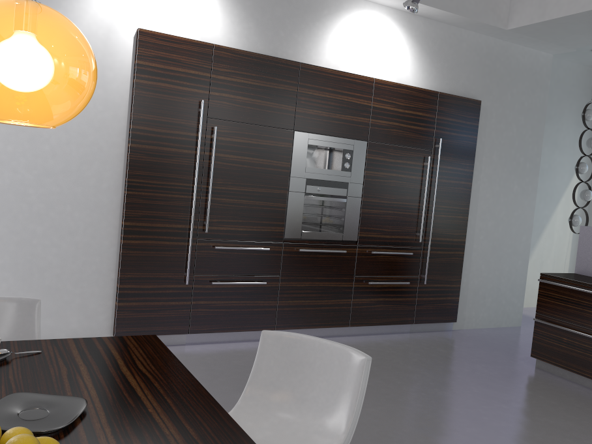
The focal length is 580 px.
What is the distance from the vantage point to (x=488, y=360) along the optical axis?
5262mm

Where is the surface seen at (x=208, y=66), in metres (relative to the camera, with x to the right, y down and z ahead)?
(-0.71, -1.26, 4.69)

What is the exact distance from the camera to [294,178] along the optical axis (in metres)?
5.16

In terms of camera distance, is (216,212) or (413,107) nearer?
(216,212)

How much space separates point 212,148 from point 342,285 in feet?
5.99

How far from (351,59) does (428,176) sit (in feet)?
4.61

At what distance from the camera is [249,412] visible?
2367 millimetres

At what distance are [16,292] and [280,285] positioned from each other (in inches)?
83.5

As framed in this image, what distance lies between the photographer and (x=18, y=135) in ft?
13.6

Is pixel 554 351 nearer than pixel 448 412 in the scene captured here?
No

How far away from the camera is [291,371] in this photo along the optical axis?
7.98 ft

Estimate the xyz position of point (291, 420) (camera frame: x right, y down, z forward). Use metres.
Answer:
(-0.02, 0.79, 2.32)

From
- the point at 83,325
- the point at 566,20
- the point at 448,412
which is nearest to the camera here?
the point at 448,412

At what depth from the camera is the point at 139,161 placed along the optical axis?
4.51 meters

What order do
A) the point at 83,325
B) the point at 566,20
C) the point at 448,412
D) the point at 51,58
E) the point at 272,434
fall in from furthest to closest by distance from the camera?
the point at 566,20 → the point at 83,325 → the point at 448,412 → the point at 272,434 → the point at 51,58

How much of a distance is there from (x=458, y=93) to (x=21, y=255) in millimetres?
4405

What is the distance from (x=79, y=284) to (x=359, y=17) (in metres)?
3.40

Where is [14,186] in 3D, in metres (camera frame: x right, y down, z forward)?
(-2.02, -0.25, 4.18)

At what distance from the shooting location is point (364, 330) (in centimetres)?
576

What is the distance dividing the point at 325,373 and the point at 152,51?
10.2 feet

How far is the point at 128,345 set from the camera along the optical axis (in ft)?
7.11

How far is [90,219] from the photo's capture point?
4450 millimetres

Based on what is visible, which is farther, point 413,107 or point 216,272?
point 413,107
